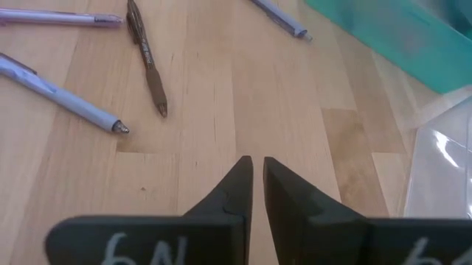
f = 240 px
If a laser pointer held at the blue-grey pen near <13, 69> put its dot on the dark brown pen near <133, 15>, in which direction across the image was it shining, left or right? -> right
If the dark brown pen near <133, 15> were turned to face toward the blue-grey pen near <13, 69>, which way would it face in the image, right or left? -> left
